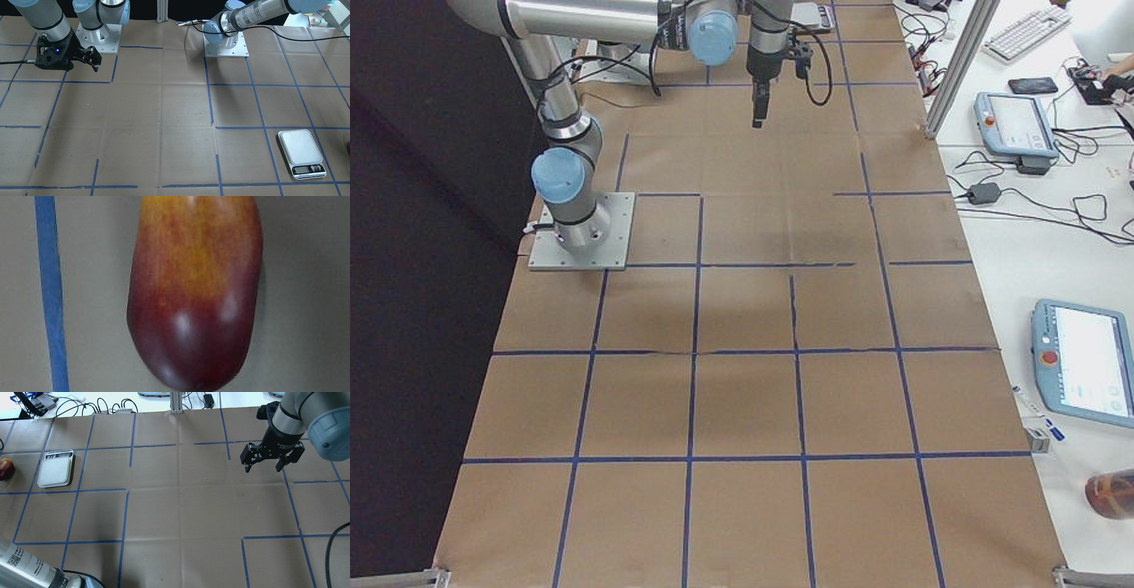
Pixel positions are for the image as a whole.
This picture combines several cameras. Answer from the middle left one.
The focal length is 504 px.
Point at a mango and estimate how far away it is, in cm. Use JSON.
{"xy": [195, 284], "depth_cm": 24.3}
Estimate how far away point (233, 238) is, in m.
0.250
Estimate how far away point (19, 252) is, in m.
0.293
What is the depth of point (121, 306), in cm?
29.2
